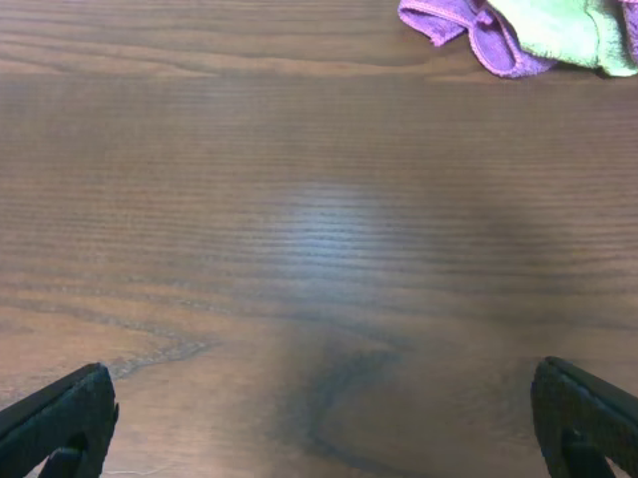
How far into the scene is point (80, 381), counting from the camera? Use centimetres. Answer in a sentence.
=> I'd estimate 8.5 centimetres.
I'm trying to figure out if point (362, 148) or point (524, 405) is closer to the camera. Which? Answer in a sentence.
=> That's point (524, 405).
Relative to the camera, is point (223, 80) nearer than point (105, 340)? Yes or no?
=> No.
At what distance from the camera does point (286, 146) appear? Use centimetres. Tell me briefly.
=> Estimated at 25.1 centimetres.
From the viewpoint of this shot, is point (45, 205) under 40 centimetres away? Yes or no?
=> Yes.
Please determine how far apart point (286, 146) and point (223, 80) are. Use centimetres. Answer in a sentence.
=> The distance is about 7.3 centimetres.
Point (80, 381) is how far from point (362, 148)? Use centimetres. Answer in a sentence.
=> The distance is about 19.7 centimetres.
